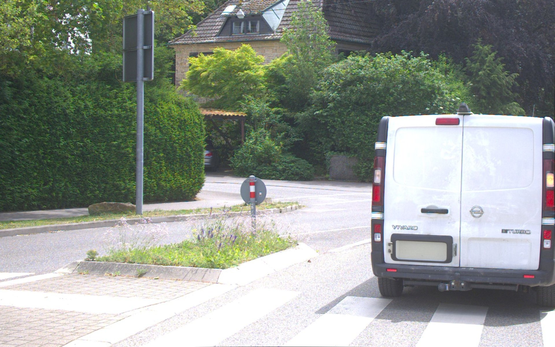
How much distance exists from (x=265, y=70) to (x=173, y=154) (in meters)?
19.1

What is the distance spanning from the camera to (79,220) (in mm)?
20461

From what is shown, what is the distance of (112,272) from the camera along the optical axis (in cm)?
1177

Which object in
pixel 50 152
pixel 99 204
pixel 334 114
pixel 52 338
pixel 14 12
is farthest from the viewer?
pixel 334 114

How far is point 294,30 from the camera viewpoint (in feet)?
155

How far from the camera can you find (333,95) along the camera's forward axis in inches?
1689

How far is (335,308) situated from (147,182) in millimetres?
17326

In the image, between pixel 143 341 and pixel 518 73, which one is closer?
pixel 143 341

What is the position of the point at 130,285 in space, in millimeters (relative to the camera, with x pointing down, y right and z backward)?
(1272, -1617, -11019)

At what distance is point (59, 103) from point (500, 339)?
57.5 ft

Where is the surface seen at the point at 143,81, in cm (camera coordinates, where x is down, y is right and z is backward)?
(-199, -299, -2235)

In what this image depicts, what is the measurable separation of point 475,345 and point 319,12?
39.5 m

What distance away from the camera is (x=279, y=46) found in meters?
51.5

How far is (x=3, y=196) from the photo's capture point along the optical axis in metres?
22.9

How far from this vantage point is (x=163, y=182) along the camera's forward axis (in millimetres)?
27335

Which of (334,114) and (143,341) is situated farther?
(334,114)

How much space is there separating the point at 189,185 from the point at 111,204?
6038mm

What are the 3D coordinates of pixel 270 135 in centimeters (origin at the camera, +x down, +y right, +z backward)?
(-150, -20, -4349)

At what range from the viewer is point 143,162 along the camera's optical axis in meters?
26.7

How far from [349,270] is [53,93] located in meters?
13.3

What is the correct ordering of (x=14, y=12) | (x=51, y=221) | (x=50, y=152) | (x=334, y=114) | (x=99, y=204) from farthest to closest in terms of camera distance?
(x=334, y=114)
(x=99, y=204)
(x=50, y=152)
(x=51, y=221)
(x=14, y=12)

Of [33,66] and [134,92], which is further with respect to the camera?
[134,92]

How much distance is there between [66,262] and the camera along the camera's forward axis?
1350 centimetres
